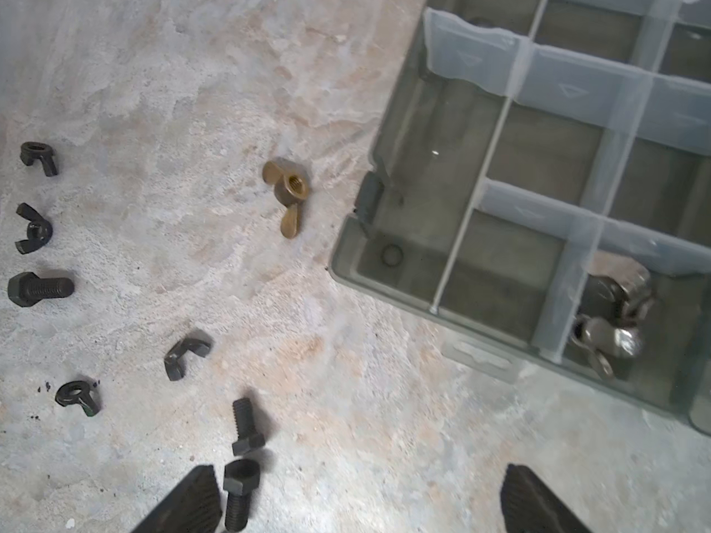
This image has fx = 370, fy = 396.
Check whether the end effector's approach axis comes within 5 cm of the organizer box at pixel (364, 255). Return a boolean. -> True
With respect to the gripper, is the thin dividers at pixel (587, 94) located on the left or on the right? -> Right
how far do I still have to push forward to be even with the thin dividers at pixel (587, 94) -> 17.1 cm
